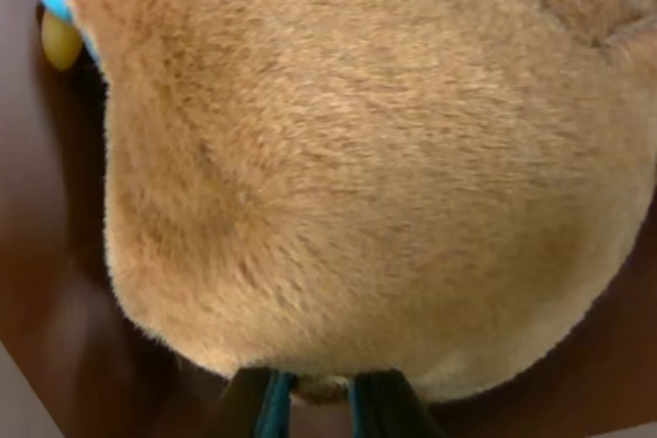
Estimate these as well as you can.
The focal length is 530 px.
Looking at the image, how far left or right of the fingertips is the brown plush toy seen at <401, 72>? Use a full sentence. The sideways correction needed to align the end effector with the brown plush toy seen at <401, 72> is 0.5in to the right.
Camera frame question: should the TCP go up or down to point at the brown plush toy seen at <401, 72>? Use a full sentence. Going by the hand-eye camera, the hand must shift toward the brown plush toy seen at <401, 72> up.
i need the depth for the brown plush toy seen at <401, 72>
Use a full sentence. In this image, the depth of the brown plush toy seen at <401, 72> is roughly 3.0in.
